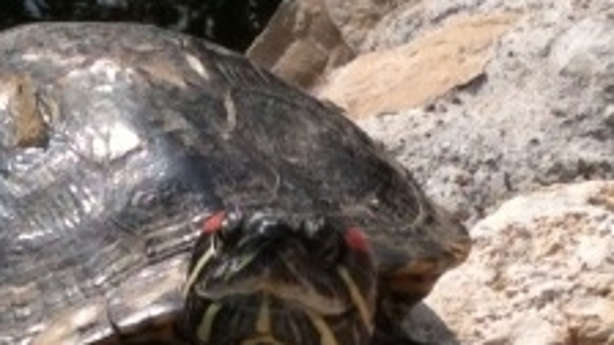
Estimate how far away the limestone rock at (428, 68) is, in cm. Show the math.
Edges: (320, 97), (515, 17)
True size ≈ 9.5 cm
Apparent size = √((515 - 320)² + (97 - 17)²) = 211 px
Focal length ≈ 2170 px
Distance = focal length · true size / apparent size = 2170 · 9.5 / 211 = 97.7 cm
